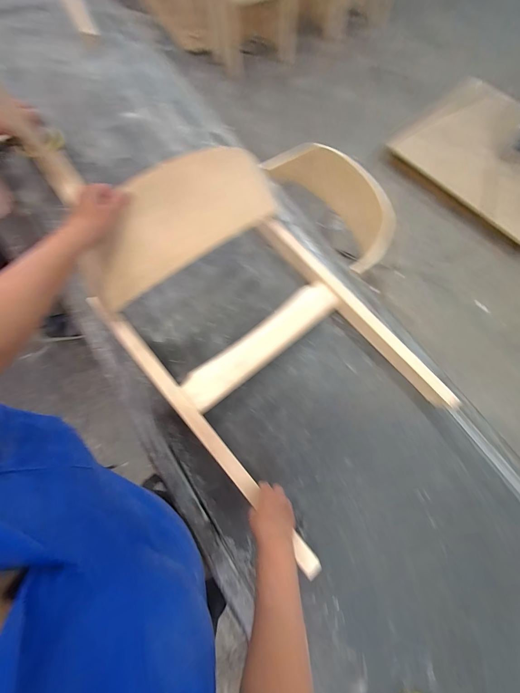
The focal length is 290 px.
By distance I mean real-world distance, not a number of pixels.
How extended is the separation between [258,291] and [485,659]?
89.2cm

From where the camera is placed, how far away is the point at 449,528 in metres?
0.603

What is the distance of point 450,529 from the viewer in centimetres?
60.2

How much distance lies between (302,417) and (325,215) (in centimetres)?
146.0

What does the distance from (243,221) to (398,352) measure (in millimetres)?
472

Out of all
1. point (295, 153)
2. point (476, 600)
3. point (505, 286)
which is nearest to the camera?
point (476, 600)

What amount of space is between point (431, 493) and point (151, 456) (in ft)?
2.033

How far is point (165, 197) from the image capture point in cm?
52.4

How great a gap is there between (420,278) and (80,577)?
6.214 ft

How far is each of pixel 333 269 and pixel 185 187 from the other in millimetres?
458

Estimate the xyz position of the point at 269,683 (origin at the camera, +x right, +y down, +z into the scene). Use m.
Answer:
(0.010, 0.355, 0.301)

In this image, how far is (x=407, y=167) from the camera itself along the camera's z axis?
1.555 metres

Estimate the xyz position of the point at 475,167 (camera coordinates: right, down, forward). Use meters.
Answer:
(1.096, -0.912, 1.452)

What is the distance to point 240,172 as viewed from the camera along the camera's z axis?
0.573m

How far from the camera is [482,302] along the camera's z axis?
1.607m

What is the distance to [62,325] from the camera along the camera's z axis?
1429 mm

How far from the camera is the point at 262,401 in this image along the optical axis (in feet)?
2.239

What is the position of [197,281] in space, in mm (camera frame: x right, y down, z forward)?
(-169, -176, 771)

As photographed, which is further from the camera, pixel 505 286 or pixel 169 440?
pixel 505 286

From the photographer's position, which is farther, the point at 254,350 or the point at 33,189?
the point at 33,189

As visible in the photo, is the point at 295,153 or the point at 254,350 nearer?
the point at 254,350

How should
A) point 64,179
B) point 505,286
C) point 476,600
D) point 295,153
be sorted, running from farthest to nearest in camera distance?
point 505,286, point 295,153, point 64,179, point 476,600

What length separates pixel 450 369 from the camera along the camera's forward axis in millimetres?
1704
